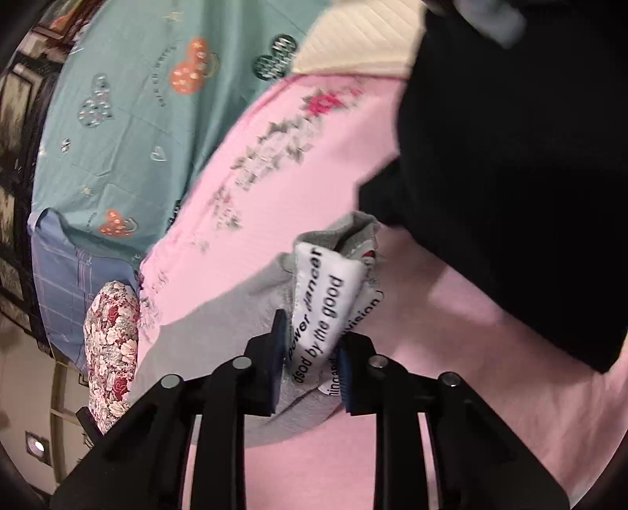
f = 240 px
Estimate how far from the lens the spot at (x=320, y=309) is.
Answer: 8.7 centimetres
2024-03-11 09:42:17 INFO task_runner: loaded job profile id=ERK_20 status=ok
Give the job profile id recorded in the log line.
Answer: ERK_20
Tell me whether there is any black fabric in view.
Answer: Yes, there is black fabric on the right side.
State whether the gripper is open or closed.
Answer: The gripper is mostly closed, pinching a piece of fabric.
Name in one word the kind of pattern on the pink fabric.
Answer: Floral
